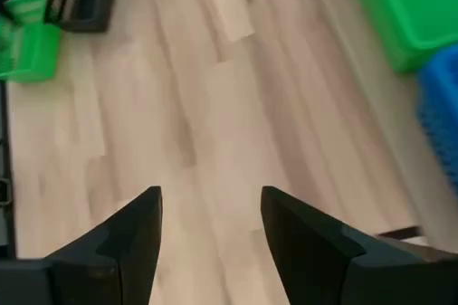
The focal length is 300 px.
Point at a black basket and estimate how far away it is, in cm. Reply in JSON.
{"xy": [80, 1], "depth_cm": 55.1}
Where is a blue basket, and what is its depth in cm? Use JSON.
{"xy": [448, 109], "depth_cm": 15.4}
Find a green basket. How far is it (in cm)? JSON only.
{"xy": [22, 57], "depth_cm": 57.3}
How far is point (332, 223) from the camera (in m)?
0.076
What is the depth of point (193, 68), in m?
0.453
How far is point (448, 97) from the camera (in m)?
0.151
